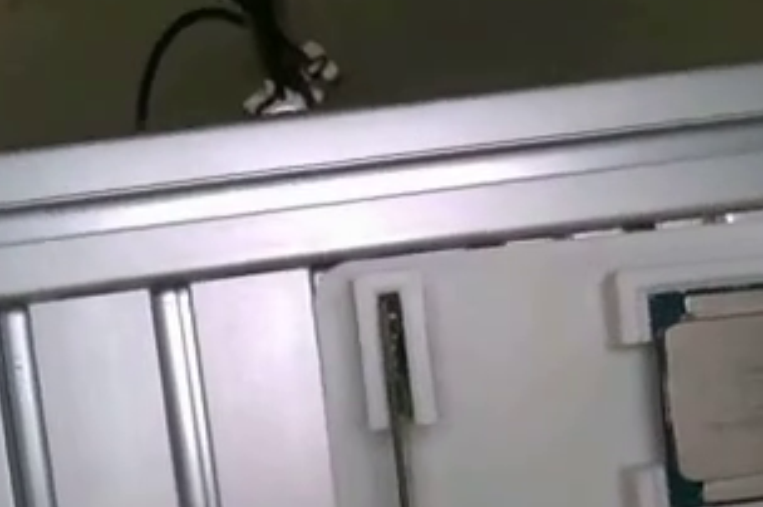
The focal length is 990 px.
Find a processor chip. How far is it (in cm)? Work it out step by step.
Position in the image: (749, 360)
Edge pixels: (739, 288), (762, 500)
Apparent span = √((762 - 739)² + (500 - 288)²) = 213 px
Actual span ≈ 5.1 cm
Distance from the camera = focal length × actual span / apparent span = 990 × 5.1 / 213 = 23.7 cm
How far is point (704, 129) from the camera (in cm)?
25.6
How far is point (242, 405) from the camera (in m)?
0.25
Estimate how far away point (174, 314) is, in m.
0.25
